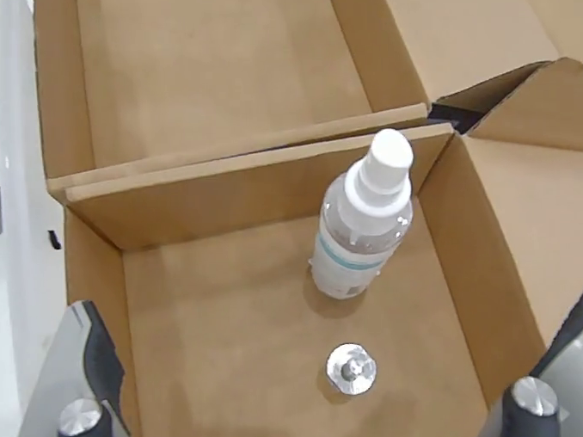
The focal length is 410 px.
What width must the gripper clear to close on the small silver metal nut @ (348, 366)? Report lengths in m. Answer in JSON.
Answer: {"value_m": 0.031}
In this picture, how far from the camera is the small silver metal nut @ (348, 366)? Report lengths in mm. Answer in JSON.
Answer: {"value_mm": 249}
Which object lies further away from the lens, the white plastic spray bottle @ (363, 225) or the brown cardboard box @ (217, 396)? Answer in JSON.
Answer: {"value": "brown cardboard box"}
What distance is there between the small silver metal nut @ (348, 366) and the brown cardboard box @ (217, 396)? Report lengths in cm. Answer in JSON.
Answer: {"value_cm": 8.0}
